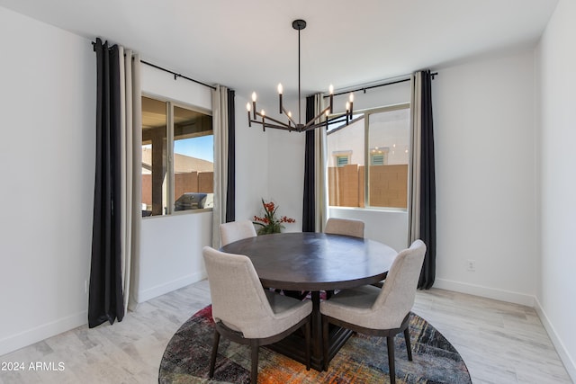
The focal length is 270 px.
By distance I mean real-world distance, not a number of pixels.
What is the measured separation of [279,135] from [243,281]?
3.49 meters

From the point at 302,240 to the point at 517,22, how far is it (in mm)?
2672

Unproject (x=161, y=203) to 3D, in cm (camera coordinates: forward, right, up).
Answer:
(336, -155, -14)

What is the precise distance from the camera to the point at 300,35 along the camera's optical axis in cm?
254

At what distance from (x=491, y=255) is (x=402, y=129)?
6.06 ft

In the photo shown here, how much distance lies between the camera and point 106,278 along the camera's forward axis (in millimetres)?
2545

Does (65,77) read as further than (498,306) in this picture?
No

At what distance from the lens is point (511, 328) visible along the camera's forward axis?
2.45 meters

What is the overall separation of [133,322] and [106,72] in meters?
2.37

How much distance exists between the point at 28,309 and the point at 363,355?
8.94 ft

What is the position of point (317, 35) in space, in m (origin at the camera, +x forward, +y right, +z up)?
(2.55, 0.27, 1.45)

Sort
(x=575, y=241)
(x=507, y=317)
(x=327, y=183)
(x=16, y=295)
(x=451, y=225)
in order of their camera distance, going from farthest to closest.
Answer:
(x=327, y=183), (x=451, y=225), (x=507, y=317), (x=16, y=295), (x=575, y=241)

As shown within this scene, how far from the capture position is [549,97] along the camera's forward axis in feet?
7.95

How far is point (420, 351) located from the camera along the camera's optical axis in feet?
6.86

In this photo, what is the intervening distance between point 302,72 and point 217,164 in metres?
1.62

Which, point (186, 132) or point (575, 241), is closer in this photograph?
point (575, 241)

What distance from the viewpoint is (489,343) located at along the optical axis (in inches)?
87.1

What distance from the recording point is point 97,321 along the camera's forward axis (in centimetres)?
254

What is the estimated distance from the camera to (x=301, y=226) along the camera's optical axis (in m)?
4.50

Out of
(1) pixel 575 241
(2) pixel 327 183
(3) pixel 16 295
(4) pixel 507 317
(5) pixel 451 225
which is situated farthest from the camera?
(2) pixel 327 183

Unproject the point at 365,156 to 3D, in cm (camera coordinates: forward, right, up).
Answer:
(398, 113, 52)

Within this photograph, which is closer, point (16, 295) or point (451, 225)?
point (16, 295)

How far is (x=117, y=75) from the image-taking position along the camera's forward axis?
2615mm
